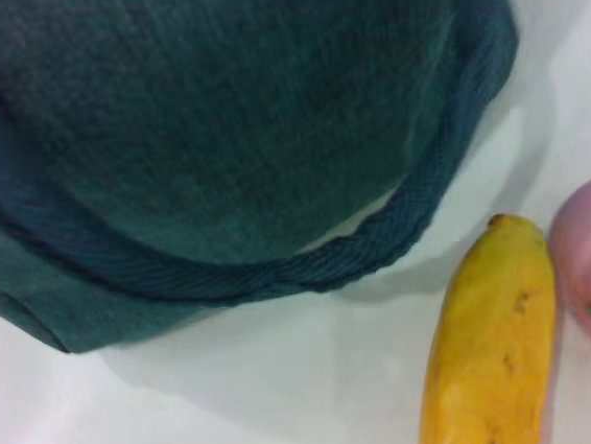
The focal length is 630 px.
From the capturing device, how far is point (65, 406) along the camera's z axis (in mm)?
279

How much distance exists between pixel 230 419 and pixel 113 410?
0.052 m

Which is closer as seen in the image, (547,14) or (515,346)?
(515,346)

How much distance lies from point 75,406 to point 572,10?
287 millimetres

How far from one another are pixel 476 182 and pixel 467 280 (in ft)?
0.195

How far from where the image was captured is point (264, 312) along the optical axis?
0.903 ft

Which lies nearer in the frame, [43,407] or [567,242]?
[567,242]

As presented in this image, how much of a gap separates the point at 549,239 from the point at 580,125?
0.206ft

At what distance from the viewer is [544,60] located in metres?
0.290

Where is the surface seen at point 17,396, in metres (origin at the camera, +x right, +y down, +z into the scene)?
(-0.123, 0.077, 0.285)

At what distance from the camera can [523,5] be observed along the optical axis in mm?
303

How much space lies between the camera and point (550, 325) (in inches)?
8.88

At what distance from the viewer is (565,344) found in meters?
0.243

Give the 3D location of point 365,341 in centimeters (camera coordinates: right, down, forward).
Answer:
(2.9, 4.9, 26.1)

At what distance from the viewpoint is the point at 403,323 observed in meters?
0.261

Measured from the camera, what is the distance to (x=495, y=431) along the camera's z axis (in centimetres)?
20.5

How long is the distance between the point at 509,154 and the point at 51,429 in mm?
231

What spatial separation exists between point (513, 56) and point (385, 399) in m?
0.161

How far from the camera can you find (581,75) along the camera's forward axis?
0.283m

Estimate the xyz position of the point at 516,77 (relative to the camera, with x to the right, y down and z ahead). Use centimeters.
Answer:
(10.1, -6.6, 29.0)

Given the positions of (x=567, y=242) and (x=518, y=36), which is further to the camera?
(x=518, y=36)
